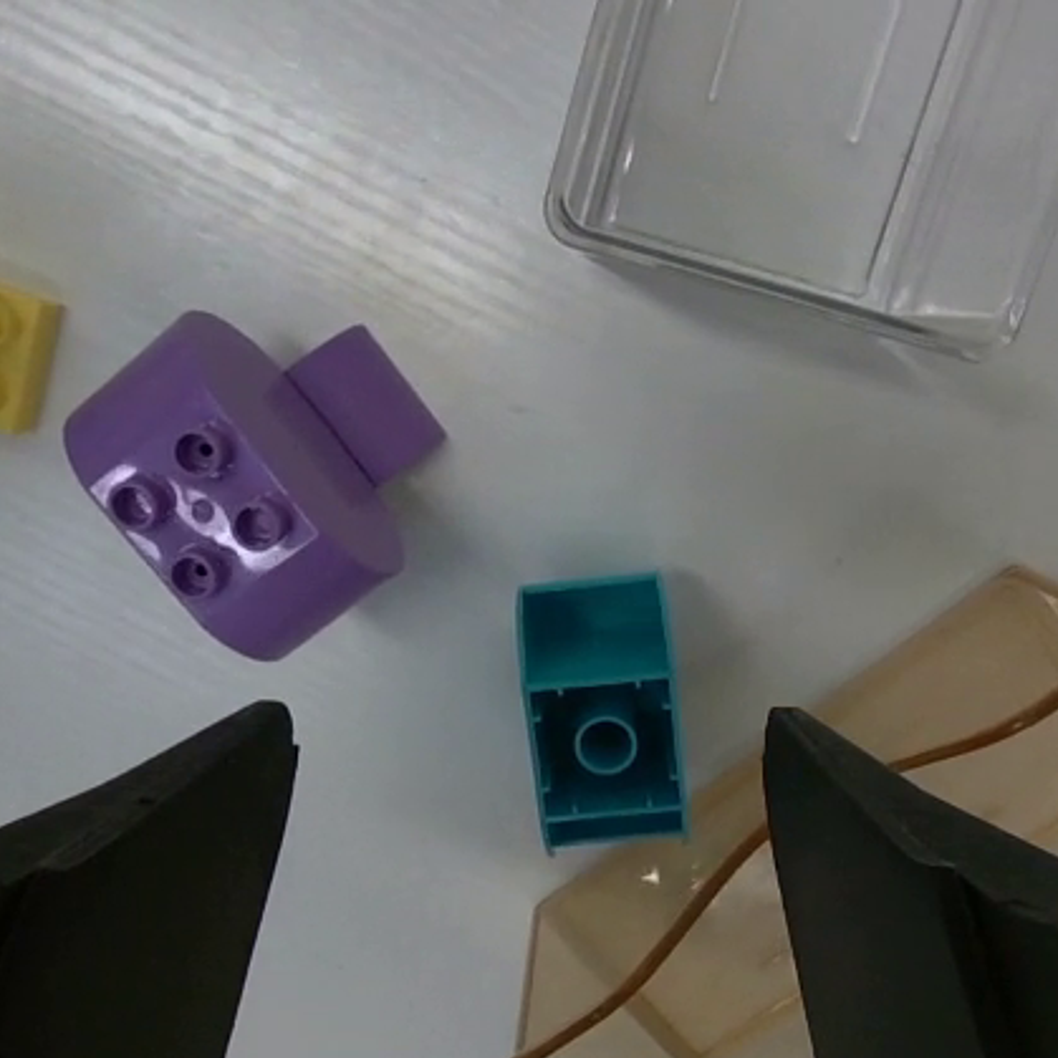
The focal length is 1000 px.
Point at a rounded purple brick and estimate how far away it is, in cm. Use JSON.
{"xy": [238, 496], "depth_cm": 17.5}
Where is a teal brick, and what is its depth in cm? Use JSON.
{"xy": [607, 720], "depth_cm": 20.5}
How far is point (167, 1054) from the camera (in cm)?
10.6
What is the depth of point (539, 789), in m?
0.21
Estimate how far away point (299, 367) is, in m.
0.21
